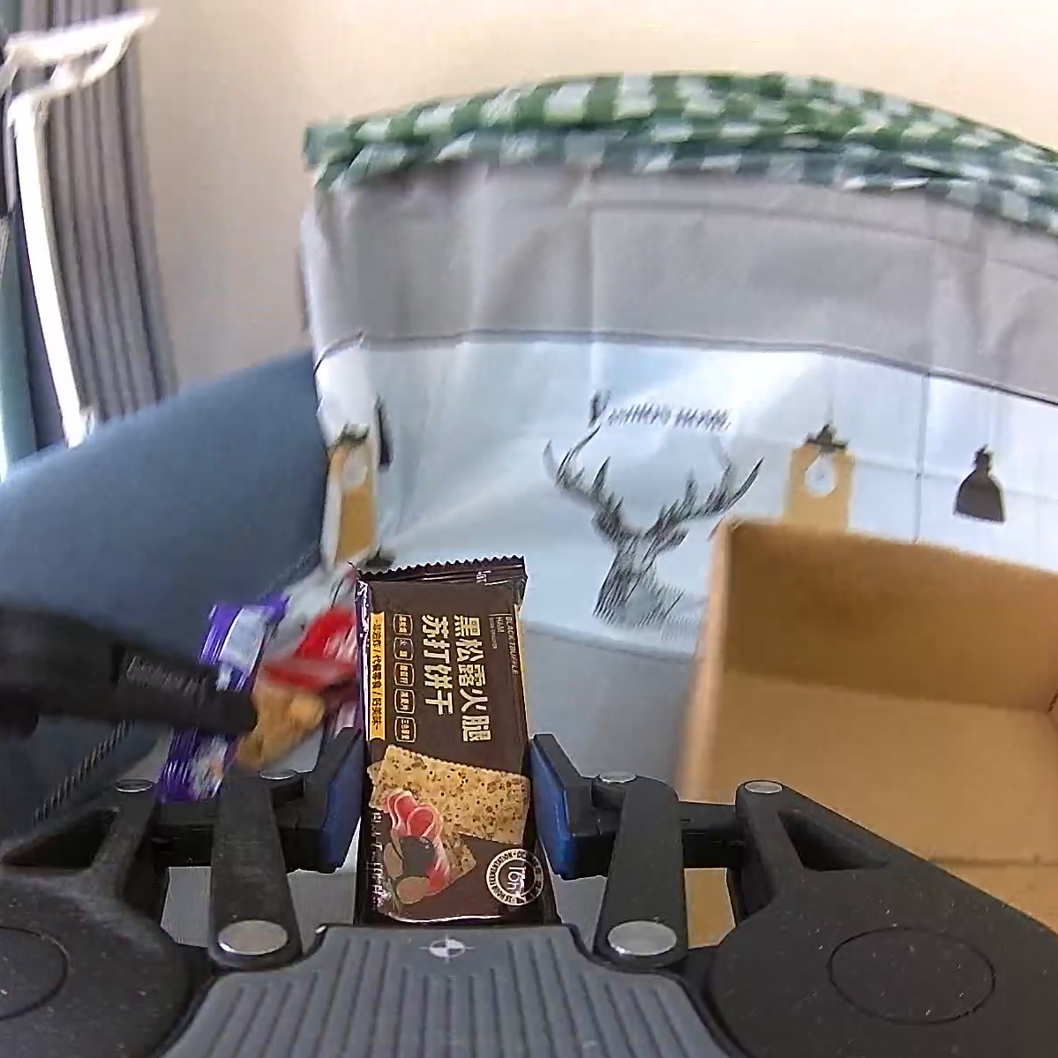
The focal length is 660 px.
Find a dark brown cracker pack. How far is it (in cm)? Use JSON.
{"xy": [446, 751], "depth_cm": 12.7}
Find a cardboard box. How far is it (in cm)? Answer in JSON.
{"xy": [896, 706], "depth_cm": 33.5}
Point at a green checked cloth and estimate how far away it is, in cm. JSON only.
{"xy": [632, 123], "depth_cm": 45.5}
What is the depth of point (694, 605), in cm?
49.6
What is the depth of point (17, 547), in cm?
30.4
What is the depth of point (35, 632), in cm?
12.9
